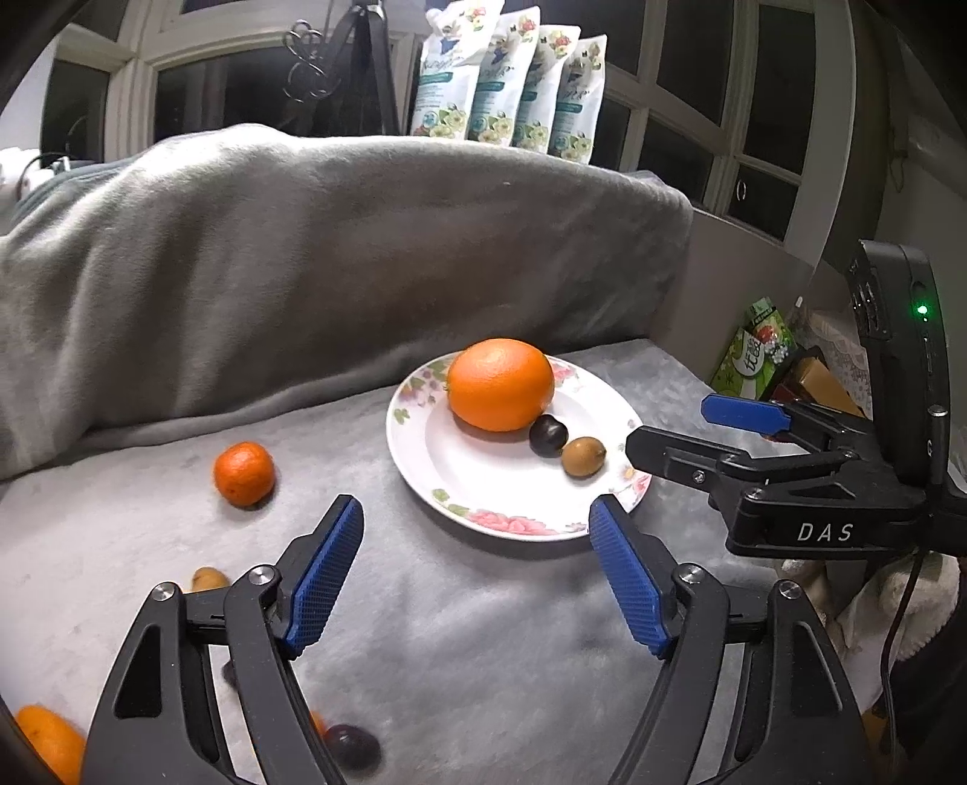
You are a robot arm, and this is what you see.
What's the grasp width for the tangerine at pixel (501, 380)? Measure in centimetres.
7.3 cm
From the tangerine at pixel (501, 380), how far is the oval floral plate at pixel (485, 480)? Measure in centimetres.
6.5 cm
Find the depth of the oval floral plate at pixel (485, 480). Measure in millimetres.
232 mm
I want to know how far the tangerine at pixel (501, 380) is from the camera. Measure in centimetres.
23.4 cm
